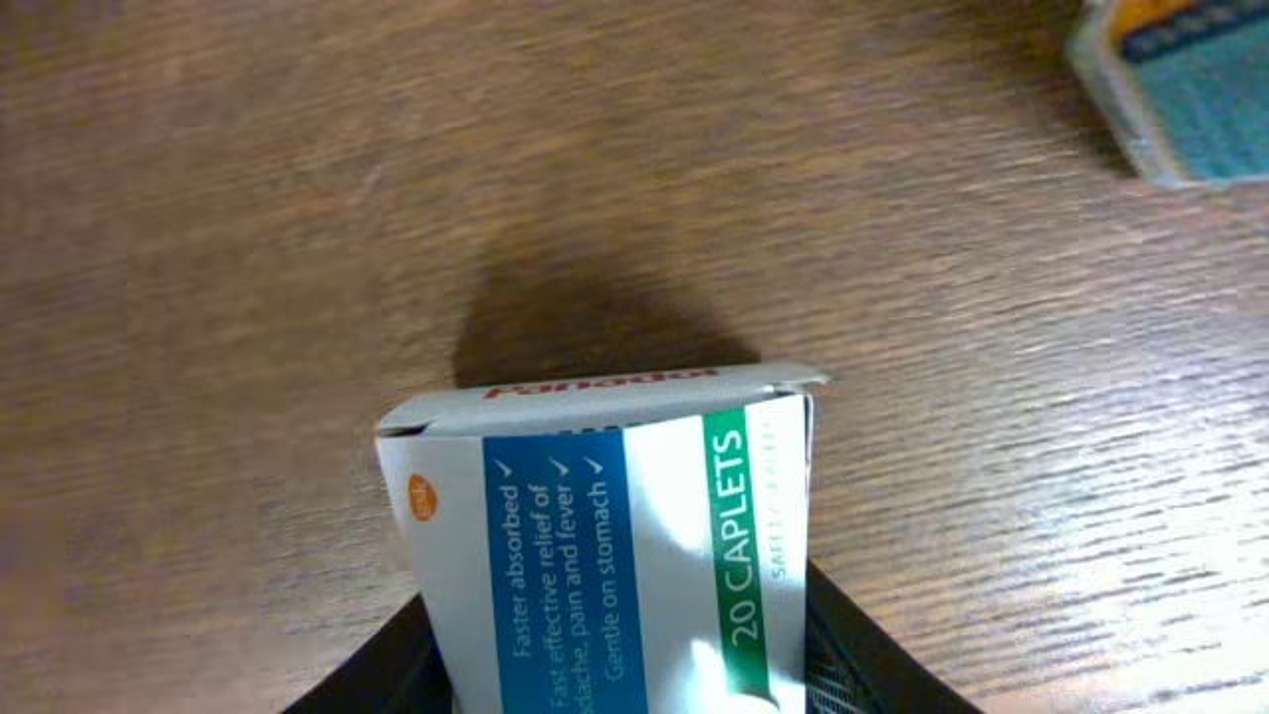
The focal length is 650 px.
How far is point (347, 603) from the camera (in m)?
0.103
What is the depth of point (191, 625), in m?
0.105
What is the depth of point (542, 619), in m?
0.067
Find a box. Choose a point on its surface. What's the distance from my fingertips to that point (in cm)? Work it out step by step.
Where the fingertips would meet: at (630, 586), depth: about 9.5 cm
Box: at (593, 518), depth: about 6.5 cm
Forward = object depth - fingertip depth = 6.5 - 9.5 = -3.0 cm
Right of the fingertips: about -0.3 cm
Down from the fingertips: about -1.8 cm
Distance = sqrt(forward^2 + right^2 + down^2) = sqrt((-3.0)^2 + (-0.3)^2 + (-1.8)^2) = 3.5 cm
